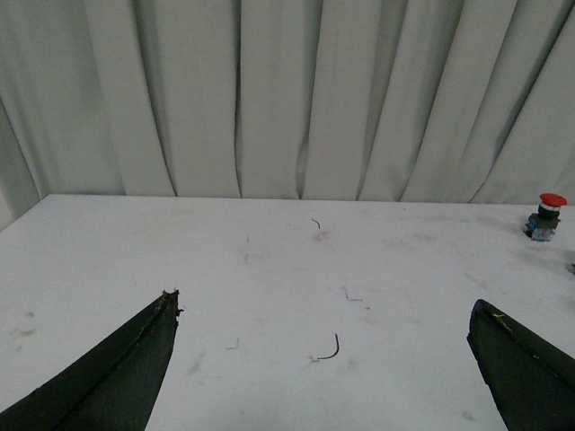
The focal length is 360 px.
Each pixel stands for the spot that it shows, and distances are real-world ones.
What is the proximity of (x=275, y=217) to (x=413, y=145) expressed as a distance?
10.82 inches

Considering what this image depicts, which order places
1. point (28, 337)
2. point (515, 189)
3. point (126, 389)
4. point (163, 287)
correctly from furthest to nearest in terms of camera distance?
1. point (515, 189)
2. point (163, 287)
3. point (28, 337)
4. point (126, 389)

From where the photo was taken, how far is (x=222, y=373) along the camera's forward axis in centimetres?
36.6

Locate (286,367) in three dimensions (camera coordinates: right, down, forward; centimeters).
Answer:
(-0.2, 15.5, 37.6)

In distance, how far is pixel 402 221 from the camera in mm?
646

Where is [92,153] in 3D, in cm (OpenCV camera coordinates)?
(-34.8, -11.9, 62.9)

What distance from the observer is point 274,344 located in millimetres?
402

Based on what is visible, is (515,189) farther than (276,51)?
Yes

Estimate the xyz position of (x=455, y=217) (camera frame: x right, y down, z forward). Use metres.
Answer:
(0.311, -0.005, 0.666)

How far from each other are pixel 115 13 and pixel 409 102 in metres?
0.456

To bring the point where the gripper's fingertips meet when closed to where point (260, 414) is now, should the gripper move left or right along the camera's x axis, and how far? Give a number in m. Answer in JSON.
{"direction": "left", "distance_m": 0.034}

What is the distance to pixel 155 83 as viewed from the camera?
1.849 ft

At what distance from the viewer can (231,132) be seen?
0.603m

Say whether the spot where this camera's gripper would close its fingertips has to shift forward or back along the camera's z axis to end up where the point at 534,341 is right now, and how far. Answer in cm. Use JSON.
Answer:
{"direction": "back", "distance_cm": 2.1}

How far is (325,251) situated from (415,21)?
357mm

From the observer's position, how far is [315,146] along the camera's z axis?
2.029 feet

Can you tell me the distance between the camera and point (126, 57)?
0.527 metres

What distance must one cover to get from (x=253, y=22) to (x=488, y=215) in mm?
536

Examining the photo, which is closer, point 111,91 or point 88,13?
point 88,13

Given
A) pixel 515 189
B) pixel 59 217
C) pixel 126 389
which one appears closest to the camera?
pixel 126 389

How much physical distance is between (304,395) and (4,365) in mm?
308

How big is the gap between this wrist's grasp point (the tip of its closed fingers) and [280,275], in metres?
0.410

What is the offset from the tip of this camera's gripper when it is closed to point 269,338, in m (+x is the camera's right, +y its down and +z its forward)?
(-0.030, 0.114, 0.306)

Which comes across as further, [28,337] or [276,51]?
[276,51]

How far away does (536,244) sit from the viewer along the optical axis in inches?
23.53

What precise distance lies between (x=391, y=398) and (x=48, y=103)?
2.126 feet

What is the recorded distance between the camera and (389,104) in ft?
1.878
